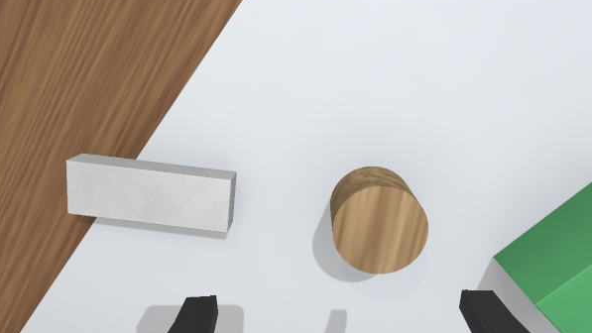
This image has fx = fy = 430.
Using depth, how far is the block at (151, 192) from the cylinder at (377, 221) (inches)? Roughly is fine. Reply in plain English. The vector from the block at (151, 192) to the cylinder at (377, 221) has a length of 4 inches.
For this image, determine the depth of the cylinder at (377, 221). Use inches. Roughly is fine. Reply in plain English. Looking through the camera, the cylinder at (377, 221) is about 7 inches away.
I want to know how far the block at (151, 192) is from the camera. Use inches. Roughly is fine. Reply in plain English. Along the camera's viewing axis, the block at (151, 192) is 8 inches out.
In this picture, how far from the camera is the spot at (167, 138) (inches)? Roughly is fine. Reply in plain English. In camera coordinates, the spot at (167, 138) has a depth of 8 inches.
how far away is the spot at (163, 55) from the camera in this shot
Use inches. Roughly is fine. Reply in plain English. From the viewpoint of this photo, the spot at (163, 55) is 8 inches away.
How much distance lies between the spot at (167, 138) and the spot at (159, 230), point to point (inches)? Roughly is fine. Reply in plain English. In the real scene, the spot at (167, 138) and the spot at (159, 230) are separated by 2 inches, point to point.
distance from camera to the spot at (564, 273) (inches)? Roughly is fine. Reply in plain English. Relative to the camera, the spot at (564, 273) sits at a depth of 7 inches.
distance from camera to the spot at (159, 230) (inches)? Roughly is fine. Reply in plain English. The distance from the camera to the spot at (159, 230) is 9 inches.
